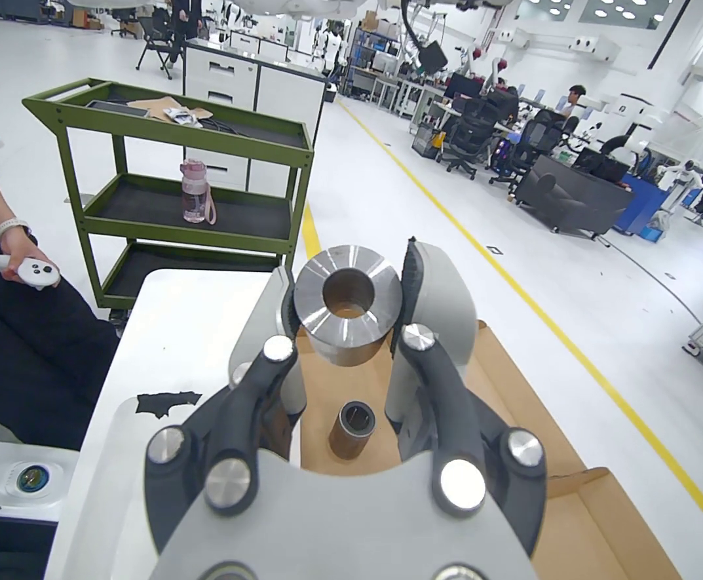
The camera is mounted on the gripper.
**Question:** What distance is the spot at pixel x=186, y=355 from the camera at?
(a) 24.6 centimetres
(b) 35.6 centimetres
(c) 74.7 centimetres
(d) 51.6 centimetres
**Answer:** d

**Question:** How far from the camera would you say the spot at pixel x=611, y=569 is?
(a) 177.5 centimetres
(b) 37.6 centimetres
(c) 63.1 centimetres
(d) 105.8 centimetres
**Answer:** b

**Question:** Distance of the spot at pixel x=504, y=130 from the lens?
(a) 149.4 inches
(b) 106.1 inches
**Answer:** a

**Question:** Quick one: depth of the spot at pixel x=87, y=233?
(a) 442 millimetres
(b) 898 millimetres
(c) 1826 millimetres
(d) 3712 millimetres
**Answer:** b

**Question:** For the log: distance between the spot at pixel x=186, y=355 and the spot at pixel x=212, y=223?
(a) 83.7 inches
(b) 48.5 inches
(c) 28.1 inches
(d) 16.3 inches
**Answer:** c

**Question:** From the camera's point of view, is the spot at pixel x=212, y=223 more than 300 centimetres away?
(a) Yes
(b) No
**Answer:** b

